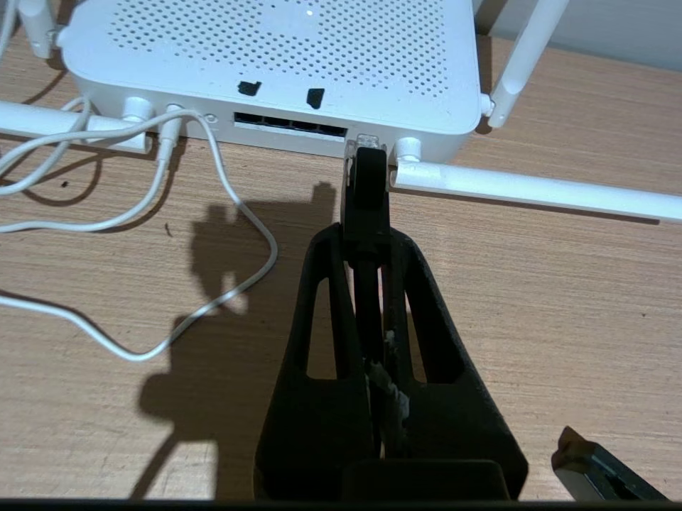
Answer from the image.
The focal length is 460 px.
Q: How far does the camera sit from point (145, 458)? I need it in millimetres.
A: 179
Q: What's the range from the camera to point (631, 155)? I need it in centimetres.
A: 27.7
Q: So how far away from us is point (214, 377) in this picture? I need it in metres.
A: 0.194
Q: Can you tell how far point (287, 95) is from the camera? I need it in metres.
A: 0.213
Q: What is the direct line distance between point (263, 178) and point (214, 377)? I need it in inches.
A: 4.0
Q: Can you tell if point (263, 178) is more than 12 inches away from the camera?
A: no
